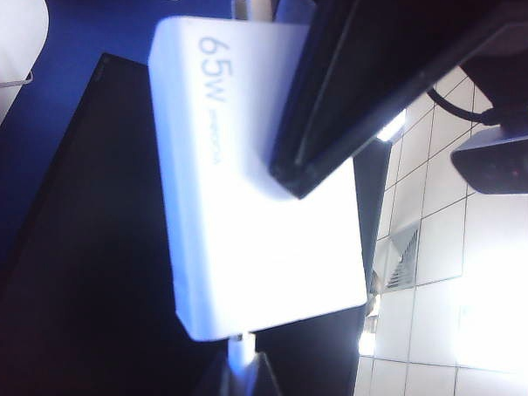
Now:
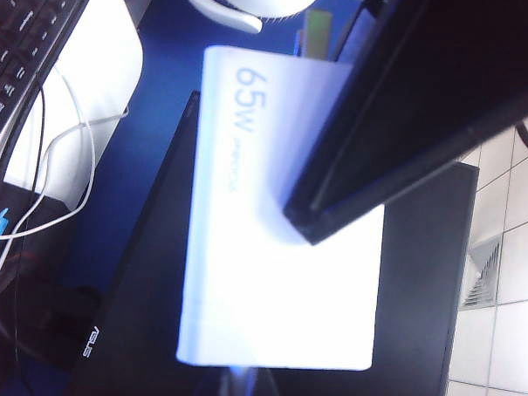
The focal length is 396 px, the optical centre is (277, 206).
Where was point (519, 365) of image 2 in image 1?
[435, 340]
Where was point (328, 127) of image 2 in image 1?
moved
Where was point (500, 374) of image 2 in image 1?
[419, 350]
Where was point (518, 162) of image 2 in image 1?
[433, 155]
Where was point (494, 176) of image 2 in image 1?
[411, 169]
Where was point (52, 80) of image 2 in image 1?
out of view
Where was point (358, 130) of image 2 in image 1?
moved
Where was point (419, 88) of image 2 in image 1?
moved
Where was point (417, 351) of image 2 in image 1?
hidden
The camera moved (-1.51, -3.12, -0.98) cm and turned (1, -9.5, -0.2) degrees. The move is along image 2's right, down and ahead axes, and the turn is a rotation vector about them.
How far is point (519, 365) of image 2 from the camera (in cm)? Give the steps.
In image 1: (435, 340)
Lens distortion: small
With the camera's turn undone = (435, 340) rotated by (-1, 9.5, 0.2) degrees = (518, 361)
Disparity in y = 361 - 365 = -4 px, too small to triangulate
Estimated depth: about 230.4 cm
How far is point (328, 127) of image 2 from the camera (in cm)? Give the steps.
In image 1: it moved, so can't triangulate
Estimated depth: about 9.1 cm
